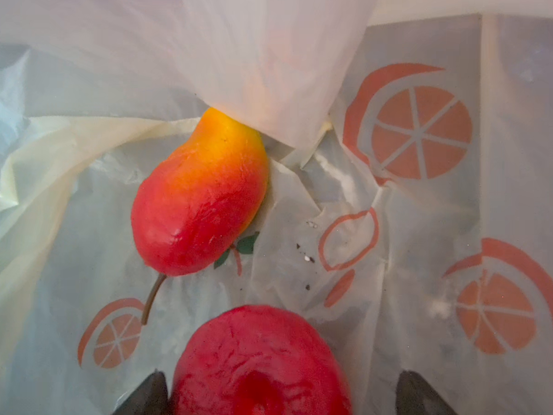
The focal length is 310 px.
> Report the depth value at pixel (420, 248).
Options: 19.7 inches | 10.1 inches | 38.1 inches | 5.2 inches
5.2 inches
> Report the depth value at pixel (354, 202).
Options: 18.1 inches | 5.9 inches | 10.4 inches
5.9 inches
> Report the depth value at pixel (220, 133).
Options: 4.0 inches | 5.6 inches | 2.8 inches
5.6 inches
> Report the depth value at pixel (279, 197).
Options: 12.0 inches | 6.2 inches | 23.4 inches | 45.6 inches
6.2 inches
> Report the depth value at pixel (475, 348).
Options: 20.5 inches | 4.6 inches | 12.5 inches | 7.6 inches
4.6 inches
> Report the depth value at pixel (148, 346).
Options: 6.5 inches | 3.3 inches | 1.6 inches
6.5 inches
